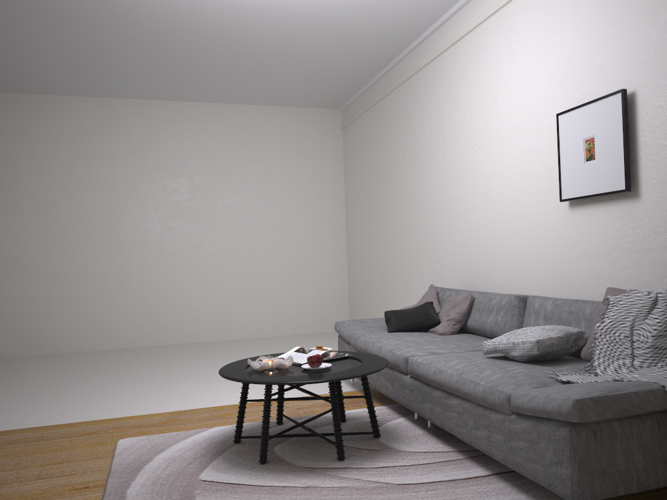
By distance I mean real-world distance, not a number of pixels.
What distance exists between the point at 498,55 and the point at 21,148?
581 centimetres

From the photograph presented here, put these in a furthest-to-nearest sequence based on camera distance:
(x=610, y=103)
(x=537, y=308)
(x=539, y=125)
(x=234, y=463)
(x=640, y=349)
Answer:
(x=539, y=125)
(x=537, y=308)
(x=610, y=103)
(x=234, y=463)
(x=640, y=349)

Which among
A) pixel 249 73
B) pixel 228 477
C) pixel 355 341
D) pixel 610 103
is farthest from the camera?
pixel 249 73

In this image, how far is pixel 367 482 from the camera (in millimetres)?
2607

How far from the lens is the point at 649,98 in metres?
3.13

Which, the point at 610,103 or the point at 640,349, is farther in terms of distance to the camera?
the point at 610,103

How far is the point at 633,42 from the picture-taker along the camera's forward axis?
10.6 ft

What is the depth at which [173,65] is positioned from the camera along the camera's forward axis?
6.28 metres

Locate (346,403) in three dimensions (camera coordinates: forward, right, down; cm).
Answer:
(410, -7, 109)

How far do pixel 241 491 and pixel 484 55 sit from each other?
3741 mm

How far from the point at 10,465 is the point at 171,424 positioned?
93 centimetres

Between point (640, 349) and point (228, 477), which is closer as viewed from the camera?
point (640, 349)

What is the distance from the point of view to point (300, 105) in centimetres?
808

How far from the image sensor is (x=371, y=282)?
7404mm

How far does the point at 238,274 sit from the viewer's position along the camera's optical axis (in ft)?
25.8

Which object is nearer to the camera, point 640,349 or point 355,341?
point 640,349

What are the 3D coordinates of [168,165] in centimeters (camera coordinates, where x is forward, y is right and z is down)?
(760, -248, -113)

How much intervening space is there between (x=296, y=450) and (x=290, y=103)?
584 cm

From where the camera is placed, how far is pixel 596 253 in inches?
140

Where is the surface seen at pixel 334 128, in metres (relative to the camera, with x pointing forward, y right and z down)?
(8.34, -0.32, -1.76)

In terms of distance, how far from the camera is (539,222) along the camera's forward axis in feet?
13.3

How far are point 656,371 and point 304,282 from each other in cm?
611

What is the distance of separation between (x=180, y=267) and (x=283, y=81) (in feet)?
9.08
